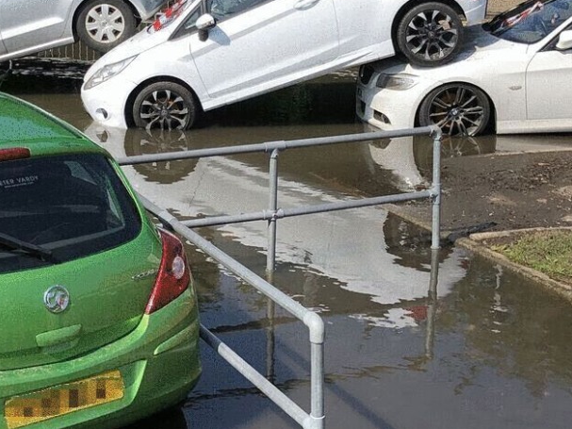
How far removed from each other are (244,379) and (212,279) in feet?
5.33

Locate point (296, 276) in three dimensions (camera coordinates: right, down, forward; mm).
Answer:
(66, 405, 7933)

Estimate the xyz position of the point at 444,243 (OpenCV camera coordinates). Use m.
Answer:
(1.11, 0.20, 8.58)

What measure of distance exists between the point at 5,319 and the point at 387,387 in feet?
7.43

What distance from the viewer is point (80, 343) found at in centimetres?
489

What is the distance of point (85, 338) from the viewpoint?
16.1 ft

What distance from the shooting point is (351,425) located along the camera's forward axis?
5.77 metres

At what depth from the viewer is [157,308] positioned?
5.14 m

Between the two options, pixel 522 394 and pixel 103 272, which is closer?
pixel 103 272

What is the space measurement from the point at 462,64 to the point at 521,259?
13.0 ft

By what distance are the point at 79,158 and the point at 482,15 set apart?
23.6 feet

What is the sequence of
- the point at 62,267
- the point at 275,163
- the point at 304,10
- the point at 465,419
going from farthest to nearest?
the point at 304,10 → the point at 275,163 → the point at 465,419 → the point at 62,267

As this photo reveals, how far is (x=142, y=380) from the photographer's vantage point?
507 cm

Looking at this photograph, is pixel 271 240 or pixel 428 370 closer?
pixel 428 370

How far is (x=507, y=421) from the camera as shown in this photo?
5.84 meters

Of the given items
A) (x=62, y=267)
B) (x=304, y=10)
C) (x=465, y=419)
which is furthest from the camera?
(x=304, y=10)

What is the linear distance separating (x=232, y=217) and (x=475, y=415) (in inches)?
78.6

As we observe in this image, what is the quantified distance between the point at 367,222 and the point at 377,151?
2426mm

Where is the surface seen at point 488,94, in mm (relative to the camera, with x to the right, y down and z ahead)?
(1940, -1149, 11749)

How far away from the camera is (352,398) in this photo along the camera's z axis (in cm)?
607

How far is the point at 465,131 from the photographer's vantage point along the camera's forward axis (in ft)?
38.9

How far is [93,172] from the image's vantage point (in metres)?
5.30
